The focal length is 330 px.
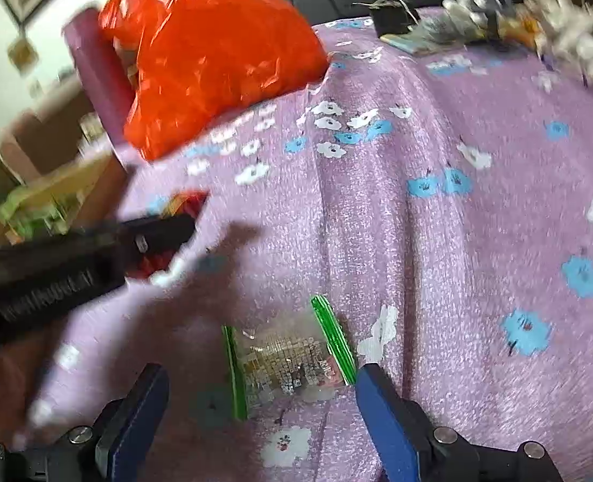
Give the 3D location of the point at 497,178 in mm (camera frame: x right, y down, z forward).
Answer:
(122, -41, 172)

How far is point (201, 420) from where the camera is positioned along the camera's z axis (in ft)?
0.413

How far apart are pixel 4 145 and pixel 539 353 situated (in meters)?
1.578

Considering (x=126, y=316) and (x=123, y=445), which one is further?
(x=126, y=316)

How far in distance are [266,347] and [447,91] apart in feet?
0.849

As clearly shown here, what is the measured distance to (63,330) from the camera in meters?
0.195

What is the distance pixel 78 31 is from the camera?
30.5 centimetres

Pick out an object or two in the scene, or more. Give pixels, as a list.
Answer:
- clear green-edged cracker packet (288, 356)

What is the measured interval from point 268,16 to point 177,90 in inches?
5.15

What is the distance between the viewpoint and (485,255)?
0.460ft

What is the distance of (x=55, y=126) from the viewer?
1084mm

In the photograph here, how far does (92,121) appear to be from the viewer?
122.2cm

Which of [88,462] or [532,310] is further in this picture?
[532,310]

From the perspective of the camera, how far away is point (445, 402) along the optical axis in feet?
0.341

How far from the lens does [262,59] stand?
31.6cm

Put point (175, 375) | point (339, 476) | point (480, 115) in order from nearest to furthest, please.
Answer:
point (339, 476) < point (175, 375) < point (480, 115)

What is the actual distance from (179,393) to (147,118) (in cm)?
29.0

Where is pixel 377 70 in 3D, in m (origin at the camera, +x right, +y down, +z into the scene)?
(0.092, -0.187, 0.321)
